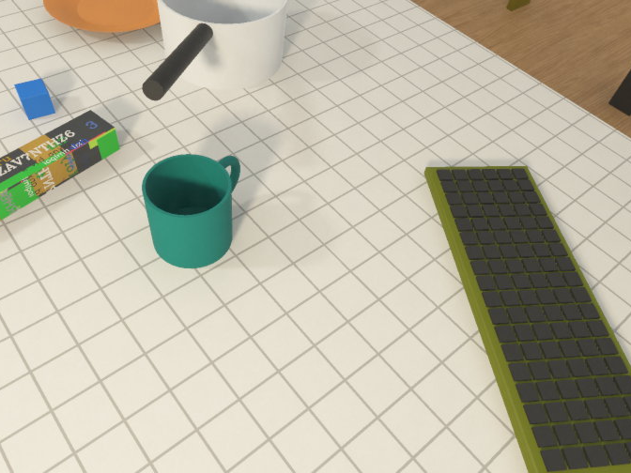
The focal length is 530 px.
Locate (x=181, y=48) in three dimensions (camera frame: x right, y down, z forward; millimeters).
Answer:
(-145, -203, 571)

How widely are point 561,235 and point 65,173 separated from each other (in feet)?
1.800

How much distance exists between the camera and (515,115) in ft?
2.441

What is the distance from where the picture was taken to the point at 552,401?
0.468m

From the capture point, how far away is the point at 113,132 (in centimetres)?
59.6

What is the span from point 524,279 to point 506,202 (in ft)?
0.348

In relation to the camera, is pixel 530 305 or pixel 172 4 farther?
pixel 172 4

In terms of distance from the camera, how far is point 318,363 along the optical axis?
480 millimetres

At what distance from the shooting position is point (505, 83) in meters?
0.791

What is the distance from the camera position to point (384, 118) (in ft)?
2.326

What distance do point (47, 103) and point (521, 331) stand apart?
1.925ft

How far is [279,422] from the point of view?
0.443m

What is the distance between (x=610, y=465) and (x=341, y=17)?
713mm

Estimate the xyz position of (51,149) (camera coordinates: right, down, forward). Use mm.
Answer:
(-282, -92, 561)

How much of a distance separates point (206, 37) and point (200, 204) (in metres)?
0.205

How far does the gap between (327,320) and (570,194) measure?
35.9 centimetres

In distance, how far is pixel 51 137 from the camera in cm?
57.2

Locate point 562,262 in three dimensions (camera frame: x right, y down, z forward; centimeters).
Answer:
(26.0, 2.7, 56.5)

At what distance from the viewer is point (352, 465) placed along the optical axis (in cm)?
42.9
